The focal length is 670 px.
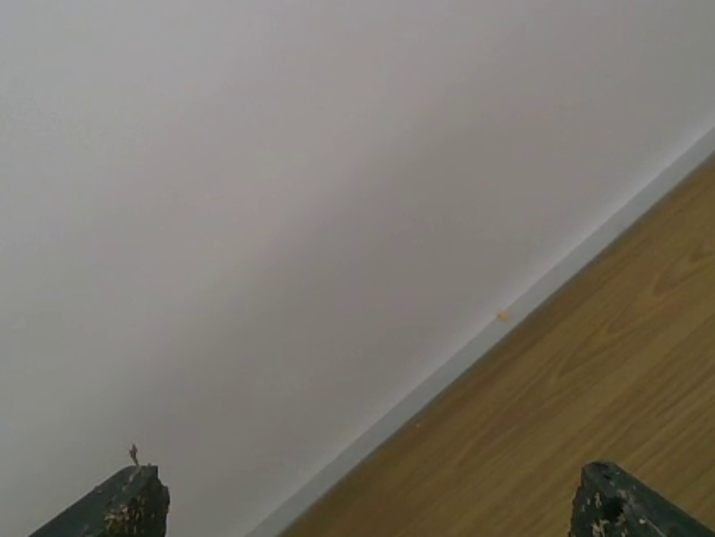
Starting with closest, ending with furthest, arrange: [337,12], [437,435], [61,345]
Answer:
[337,12], [61,345], [437,435]

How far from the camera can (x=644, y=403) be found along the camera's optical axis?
1.457 ft

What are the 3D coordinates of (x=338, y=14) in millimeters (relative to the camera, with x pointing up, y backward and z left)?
(149, -391, 11)

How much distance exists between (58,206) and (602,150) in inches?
15.83

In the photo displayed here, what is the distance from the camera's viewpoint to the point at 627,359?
47.1 centimetres

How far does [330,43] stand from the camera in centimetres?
39.8

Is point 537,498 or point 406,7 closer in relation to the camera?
point 406,7

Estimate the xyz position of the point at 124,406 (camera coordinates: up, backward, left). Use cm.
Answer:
(-9.7, -46.8, 16.3)

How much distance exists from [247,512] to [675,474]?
1.129 ft

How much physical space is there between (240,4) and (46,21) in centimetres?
10.0

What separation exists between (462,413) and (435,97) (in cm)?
24.0

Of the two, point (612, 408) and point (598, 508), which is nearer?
point (598, 508)

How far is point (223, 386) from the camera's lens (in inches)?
19.49

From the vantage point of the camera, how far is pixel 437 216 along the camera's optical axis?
49.7 centimetres

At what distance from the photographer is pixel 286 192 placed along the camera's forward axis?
1.431ft

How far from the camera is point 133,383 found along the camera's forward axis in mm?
461

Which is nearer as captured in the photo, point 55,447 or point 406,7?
point 406,7

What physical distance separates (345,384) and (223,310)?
13.5 cm

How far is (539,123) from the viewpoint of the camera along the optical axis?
1.616 ft

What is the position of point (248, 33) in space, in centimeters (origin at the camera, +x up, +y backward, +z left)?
(13.3, -37.5, 6.1)

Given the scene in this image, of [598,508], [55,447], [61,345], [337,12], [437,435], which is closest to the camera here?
[598,508]

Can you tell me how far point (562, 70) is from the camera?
0.477 meters

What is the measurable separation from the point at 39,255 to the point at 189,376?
0.138 meters
